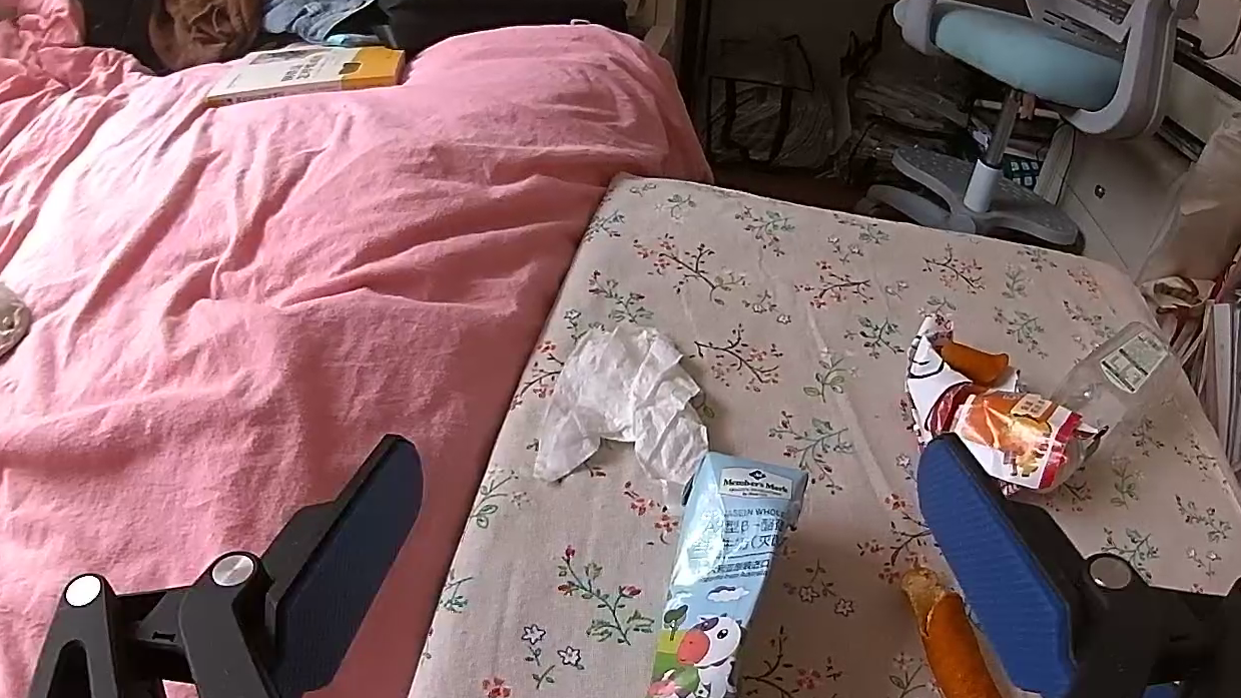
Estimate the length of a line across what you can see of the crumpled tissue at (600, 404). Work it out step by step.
Physical size ≈ 7.5 cm
Endpoints: (547, 402), (695, 409)
Size in the image = sqrt((695 - 547)^2 + (409 - 402)^2) = 148 px
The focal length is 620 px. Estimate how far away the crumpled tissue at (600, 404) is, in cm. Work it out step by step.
Distance from the camera = focal length * physical size / size in the image = 620 * 7.5 / 148 = 31.4 cm
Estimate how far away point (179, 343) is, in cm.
24.9
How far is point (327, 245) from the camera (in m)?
0.335
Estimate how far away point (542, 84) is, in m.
0.539
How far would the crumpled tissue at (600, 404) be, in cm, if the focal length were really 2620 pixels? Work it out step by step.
Distance from the camera = focal length * physical size / size in the image = 2620 * 7.5 / 148 = 132.8 cm
